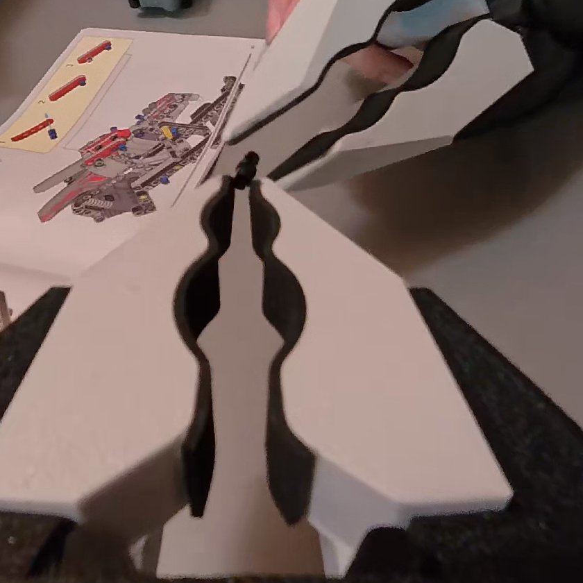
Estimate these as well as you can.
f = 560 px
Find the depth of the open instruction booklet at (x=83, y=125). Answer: Somewhere near 288 mm.
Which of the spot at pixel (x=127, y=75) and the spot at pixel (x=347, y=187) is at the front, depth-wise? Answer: Going with the spot at pixel (x=347, y=187).
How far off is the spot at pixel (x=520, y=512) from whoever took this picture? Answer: It's roughly 69 mm from the lens.
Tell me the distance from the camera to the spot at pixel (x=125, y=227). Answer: It's 235 mm away.
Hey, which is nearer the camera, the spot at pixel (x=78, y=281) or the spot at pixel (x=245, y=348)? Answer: The spot at pixel (x=78, y=281).
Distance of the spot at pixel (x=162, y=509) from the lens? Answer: The spot at pixel (x=162, y=509) sits about 73 mm away.
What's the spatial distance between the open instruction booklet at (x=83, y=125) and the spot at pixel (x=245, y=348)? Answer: They're about 165 mm apart.
